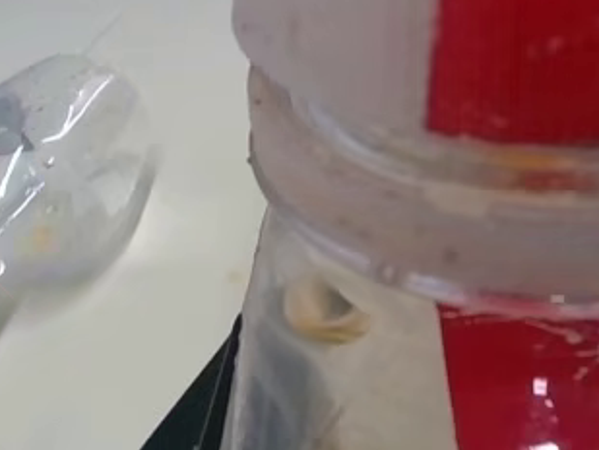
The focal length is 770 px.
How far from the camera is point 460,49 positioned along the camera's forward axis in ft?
0.248

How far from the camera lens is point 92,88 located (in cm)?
35.2

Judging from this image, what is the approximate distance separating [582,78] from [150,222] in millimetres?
287

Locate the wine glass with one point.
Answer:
[31,173]

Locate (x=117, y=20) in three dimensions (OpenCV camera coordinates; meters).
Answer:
(-0.126, -0.145, 0.563)

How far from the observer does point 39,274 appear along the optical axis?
318 millimetres

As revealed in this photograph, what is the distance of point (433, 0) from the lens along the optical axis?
75 millimetres

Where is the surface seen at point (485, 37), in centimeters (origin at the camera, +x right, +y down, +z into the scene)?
(1.8, -1.9, 7.5)

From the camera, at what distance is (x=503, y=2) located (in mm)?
73

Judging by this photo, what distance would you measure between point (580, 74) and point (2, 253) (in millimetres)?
274

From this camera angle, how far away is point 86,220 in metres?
0.328

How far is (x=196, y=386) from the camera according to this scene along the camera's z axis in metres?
0.075

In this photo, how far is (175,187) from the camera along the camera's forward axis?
0.365 metres
